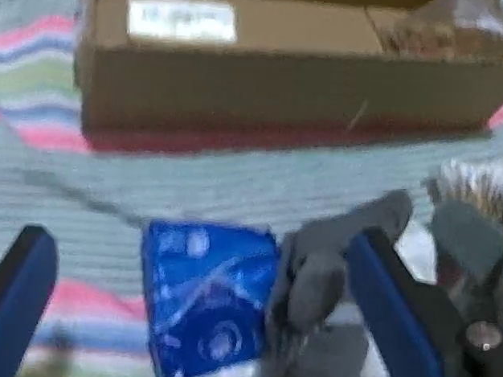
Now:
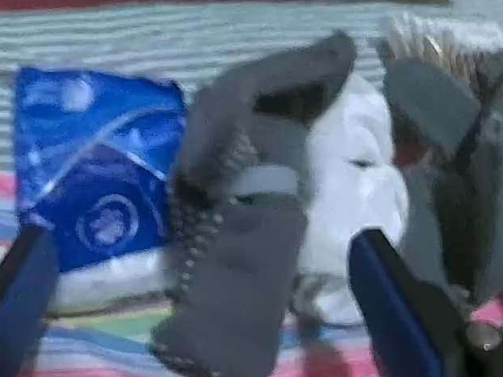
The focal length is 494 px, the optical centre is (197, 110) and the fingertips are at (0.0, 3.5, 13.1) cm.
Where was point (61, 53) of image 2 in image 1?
[171, 196]
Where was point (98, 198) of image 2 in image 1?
[214, 324]
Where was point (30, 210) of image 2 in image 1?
[162, 332]
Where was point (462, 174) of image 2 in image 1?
[489, 297]
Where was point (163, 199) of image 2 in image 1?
[260, 323]
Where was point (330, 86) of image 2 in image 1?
[391, 237]
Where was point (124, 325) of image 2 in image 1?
out of view
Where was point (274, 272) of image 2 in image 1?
out of view
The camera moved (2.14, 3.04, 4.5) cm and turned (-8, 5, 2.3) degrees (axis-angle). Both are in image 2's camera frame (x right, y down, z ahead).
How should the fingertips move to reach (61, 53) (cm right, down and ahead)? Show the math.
Match in image 1: (171, 196)
Lens distortion: small
Corrected for the turn = (171, 196) rotated by (8, -5, -2.3) degrees = (130, 128)
Shift in y = 128 - 53 = 75 px
Pixels from centre = 128 - 110 = 18 px
Depth = (focal length * move down - pixels from centre * move ahead) / shift = (494 * 3.04 - 18 * 4.5) / 75 = (1501.76 - 81) / 75 = 1420.76 / 75 = 18.9 cm
Right of the camera ≈ -5.4 cm
Down from the camera ≈ -2.3 cm
From the fingertips = (right, down, depth) - fingertips = (-5.4, -2.3, 18.9) - (0.0, 3.5, 13.1) = (-5.4, -5.8, 5.8) cm
Between the fingers? no
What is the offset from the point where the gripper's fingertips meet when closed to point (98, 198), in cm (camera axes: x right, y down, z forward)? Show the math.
Match in image 1: (214, 324)
Lens distortion: large, but it has little effect on this depth
Corrected for the turn = (214, 324) rotated by (8, -5, -2.3) degrees = (178, 246)
Shift in x = 178 - 98 = 80 px
Pixels from centre = 178 - 197 = -19 px
Depth = (focal length * move right - pixels from centre * move ahead) / shift = (494 * 2.14 - (-19) * 4.5) / 80 = (1057.16 - (-85.5)) / 80 = 1142.66 / 80 = 14.3 cm
Right of the camera = (x - centre x) * depth / focal length = (98 - 197) * 14.3 / 494 = -2.9 cm
Down from the camera = (y - centre y) * depth / focal length = (198 - 110) * 14.3 / 494 = 2.5 cm
From the fingertips = (right, down, depth) - fingertips = (-2.9, 2.5, 14.3) - (0.0, 3.5, 13.1) = (-2.9, -1.0, 1.2) cm
Between the fingers? no
